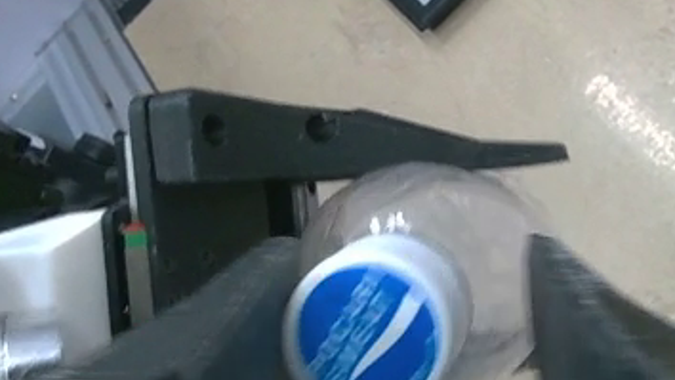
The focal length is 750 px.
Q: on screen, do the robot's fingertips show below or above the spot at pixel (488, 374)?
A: Above
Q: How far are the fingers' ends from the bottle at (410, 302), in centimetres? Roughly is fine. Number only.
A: 3
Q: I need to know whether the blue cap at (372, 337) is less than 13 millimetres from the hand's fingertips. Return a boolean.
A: False
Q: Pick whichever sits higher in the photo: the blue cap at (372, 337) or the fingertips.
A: The fingertips
